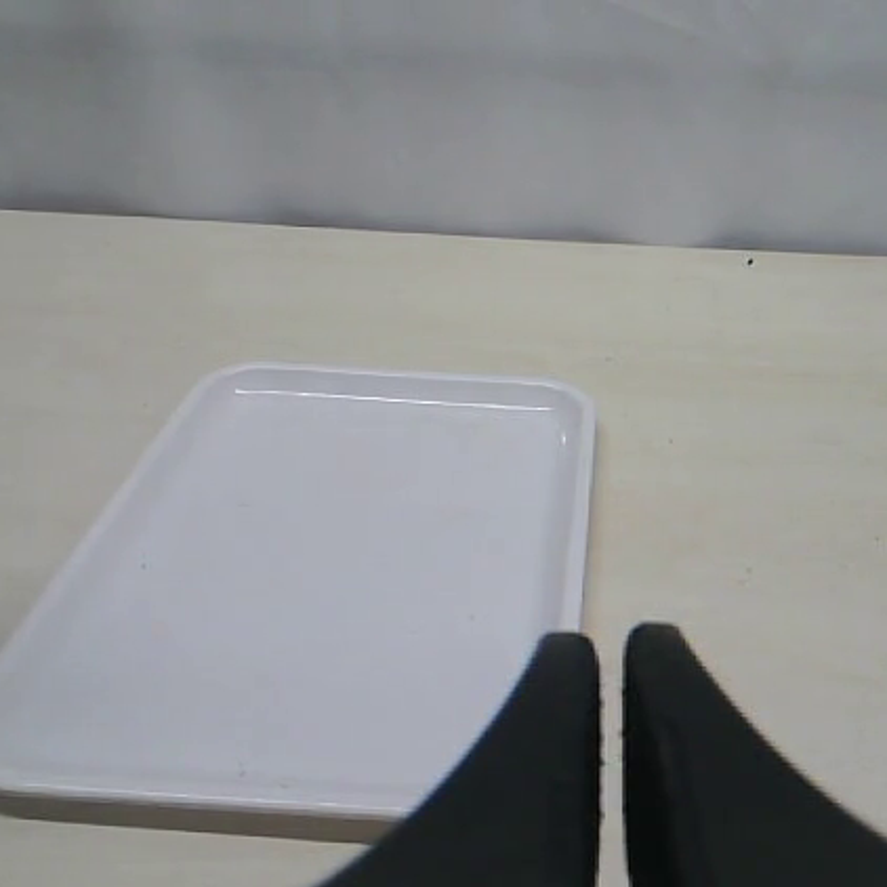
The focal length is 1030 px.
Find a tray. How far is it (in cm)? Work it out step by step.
Pixel: (322, 579)
Edges: (57, 575), (580, 608)
Size in the image = √((580 − 57)² + (608 − 575)²) = 524 px
True size ≈ 19.5 cm
Distance = focal length × true size ÷ size in the image = 1030 × 19.5 ÷ 524 = 38.3 cm
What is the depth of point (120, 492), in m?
0.43
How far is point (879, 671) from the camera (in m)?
0.37
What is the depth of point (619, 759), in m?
0.12
